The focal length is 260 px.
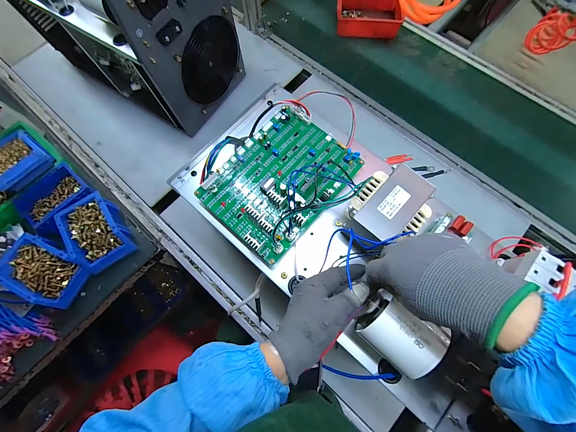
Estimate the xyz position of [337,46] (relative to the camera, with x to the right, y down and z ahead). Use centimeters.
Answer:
(15.3, -52.2, 79.8)

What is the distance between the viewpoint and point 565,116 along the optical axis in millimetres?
702

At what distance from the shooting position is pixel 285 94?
46.9cm

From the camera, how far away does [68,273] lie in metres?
0.550

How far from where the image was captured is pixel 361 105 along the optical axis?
0.735 metres

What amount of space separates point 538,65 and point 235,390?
1.132 m

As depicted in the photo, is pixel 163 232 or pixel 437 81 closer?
pixel 163 232

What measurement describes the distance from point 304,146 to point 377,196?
14.9 centimetres

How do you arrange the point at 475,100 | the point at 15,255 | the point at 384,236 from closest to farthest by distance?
the point at 384,236
the point at 15,255
the point at 475,100

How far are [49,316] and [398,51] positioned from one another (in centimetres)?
112.7

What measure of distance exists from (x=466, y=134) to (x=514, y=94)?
0.209 meters

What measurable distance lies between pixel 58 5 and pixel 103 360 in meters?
0.978

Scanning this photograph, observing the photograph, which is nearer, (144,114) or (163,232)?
(163,232)

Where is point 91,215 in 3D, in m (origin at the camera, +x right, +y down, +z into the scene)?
(-0.431, -0.001, 0.567)

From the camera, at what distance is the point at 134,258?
0.612 meters

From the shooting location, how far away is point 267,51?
0.801 metres

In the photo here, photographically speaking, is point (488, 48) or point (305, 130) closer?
point (305, 130)

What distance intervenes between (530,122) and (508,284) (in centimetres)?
76.8

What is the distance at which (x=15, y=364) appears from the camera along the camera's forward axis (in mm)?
527

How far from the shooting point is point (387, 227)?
30.2 cm

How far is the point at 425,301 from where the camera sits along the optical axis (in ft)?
0.713

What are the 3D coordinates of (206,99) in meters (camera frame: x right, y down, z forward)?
(-0.216, -0.306, 0.680)

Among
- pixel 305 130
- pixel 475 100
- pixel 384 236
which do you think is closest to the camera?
pixel 384 236
